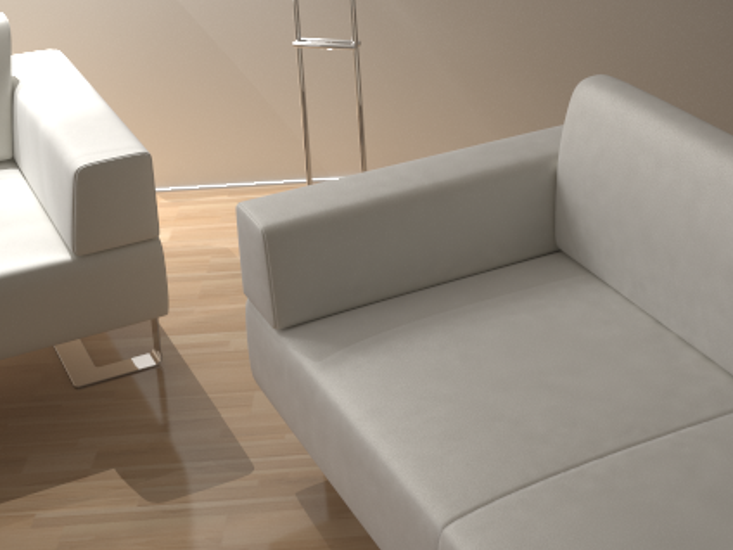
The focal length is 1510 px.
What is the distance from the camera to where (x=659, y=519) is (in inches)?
90.7

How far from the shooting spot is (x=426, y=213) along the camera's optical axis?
3.01 meters

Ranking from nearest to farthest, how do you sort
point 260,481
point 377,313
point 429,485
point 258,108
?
point 429,485, point 377,313, point 260,481, point 258,108

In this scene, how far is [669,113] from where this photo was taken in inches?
111

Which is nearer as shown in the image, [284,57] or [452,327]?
[452,327]

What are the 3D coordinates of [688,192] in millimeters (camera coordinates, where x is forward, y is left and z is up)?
(2696, -573, 140)

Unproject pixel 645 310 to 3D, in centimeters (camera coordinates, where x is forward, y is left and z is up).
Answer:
(285, -52, -7)

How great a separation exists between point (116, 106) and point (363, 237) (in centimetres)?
173

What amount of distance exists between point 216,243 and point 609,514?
2.11 meters

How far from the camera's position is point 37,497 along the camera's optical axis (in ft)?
10.6

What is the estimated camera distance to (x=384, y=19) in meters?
4.35

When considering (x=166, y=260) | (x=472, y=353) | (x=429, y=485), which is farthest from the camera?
(x=166, y=260)

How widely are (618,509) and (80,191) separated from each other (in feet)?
4.73

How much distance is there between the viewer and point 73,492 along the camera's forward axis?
3.24 m

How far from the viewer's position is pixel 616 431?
2.52m

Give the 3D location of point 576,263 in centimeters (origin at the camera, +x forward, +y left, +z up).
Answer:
(308, -42, 2)

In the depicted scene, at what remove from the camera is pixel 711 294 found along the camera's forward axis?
8.68ft

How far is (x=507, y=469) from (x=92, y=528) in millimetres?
1013

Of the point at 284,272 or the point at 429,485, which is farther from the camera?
the point at 284,272

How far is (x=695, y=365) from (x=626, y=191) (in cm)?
37

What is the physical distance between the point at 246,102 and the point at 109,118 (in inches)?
40.0

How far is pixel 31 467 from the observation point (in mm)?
3336
